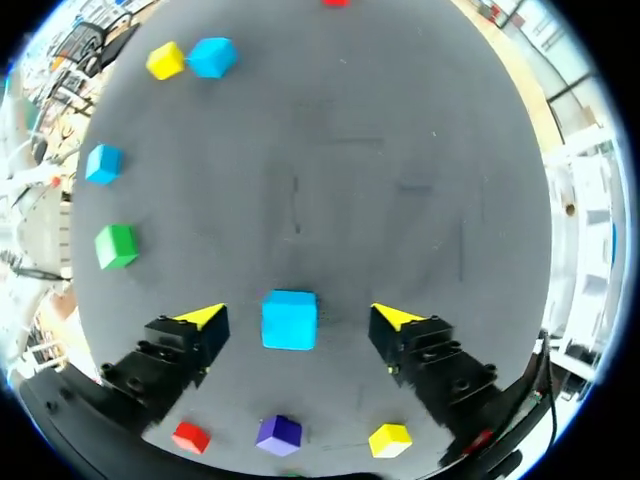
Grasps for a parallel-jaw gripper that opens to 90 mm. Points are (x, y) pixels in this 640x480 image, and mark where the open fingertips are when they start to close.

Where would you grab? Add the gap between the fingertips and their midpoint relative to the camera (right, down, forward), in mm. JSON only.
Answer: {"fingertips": [[253, 310], [333, 315]], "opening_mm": 54, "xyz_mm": [-9, 54, 134]}

